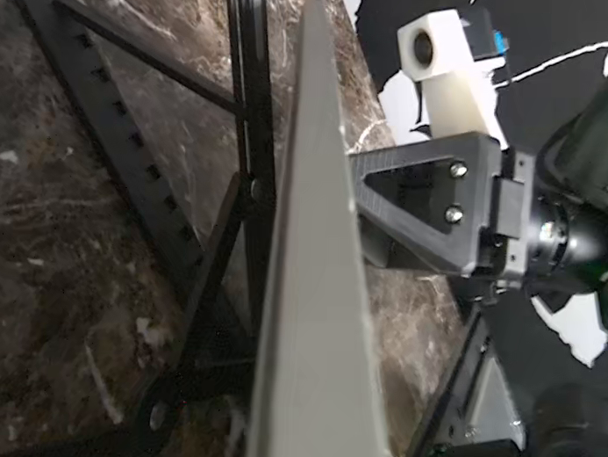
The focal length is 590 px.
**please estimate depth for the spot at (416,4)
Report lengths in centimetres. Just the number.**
70.0

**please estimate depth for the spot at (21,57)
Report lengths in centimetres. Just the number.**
24.4

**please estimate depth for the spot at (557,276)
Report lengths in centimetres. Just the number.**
35.1

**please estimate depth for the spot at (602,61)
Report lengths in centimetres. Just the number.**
63.6

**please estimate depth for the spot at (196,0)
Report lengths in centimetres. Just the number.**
38.1

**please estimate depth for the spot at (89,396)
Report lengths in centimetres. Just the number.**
22.7

